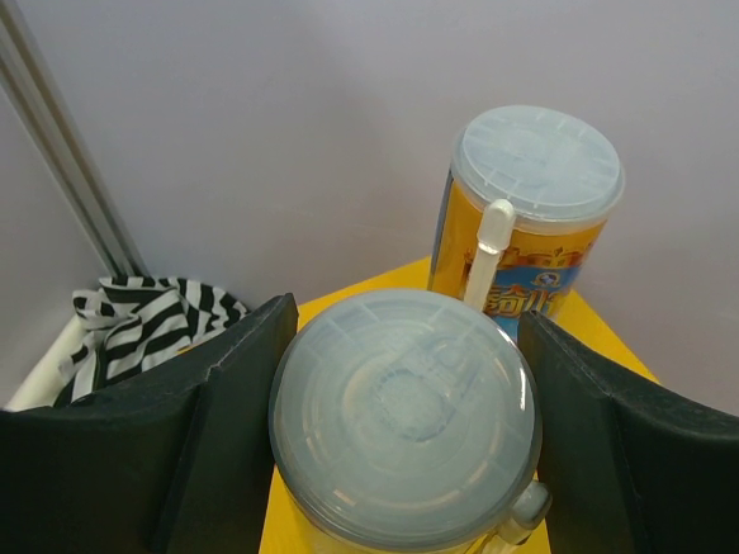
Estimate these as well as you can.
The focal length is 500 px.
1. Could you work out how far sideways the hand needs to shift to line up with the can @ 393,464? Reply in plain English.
Around 3 mm left.
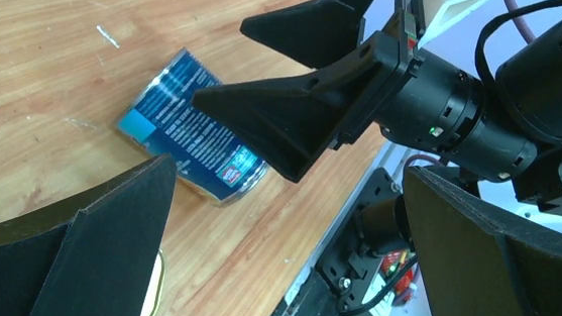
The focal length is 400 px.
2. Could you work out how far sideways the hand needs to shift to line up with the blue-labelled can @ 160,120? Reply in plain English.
Around 93 mm left.
